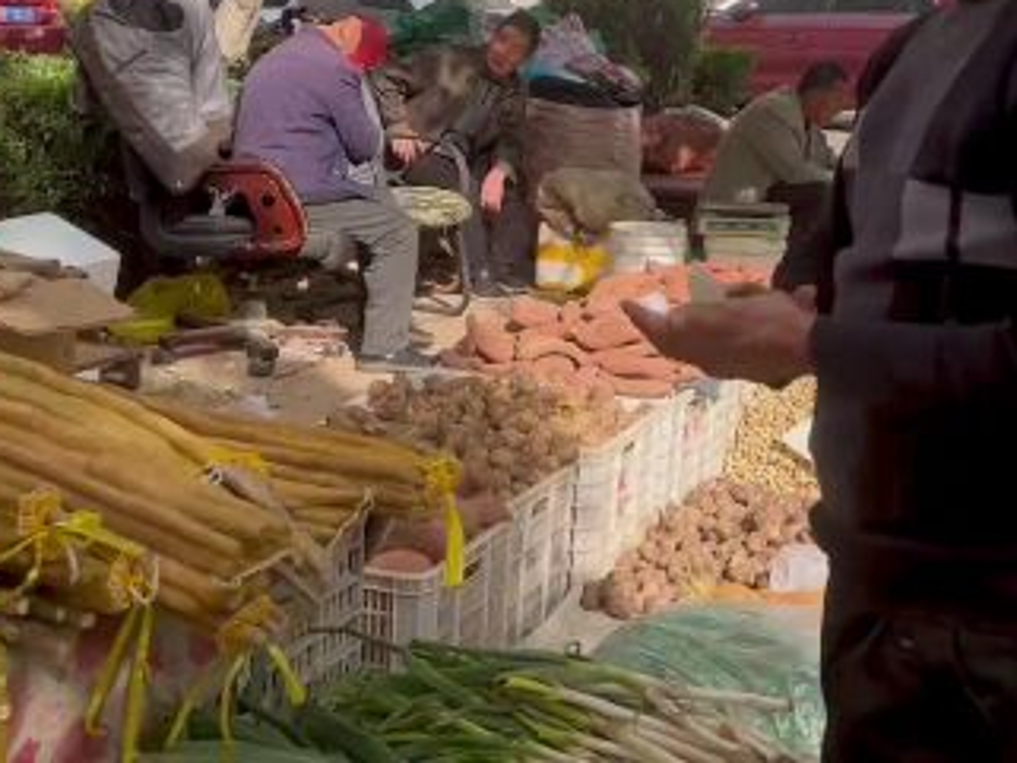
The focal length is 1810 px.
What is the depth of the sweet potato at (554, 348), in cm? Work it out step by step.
Edges: (515, 345), (583, 359)
Real span ~ 24.1 cm
Apparent span = sqrt((583 - 515)**2 + (359 - 345)**2) = 69 px
Depth = focal length * real span / apparent span = 1810 * 24.1 / 69 = 632.2 cm
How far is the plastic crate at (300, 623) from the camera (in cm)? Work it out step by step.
Edges: (358, 517), (293, 699)
Real span ~ 37.7 cm
Apparent span = sqrt((358 - 293)**2 + (699 - 517)**2) = 193 px
Depth = focal length * real span / apparent span = 1810 * 37.7 / 193 = 353.6 cm
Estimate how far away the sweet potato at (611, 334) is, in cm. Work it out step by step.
Edges: (575, 342), (639, 330)
Real span ~ 22.4 cm
Apparent span = sqrt((639 - 575)**2 + (342 - 330)**2) = 65 px
Depth = focal length * real span / apparent span = 1810 * 22.4 / 65 = 623.8 cm
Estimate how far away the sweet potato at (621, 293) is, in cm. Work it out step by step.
Edges: (586, 296), (666, 289)
Real span ~ 30.8 cm
Apparent span = sqrt((666 - 586)**2 + (296 - 289)**2) = 80 px
Depth = focal length * real span / apparent span = 1810 * 30.8 / 80 = 696.9 cm
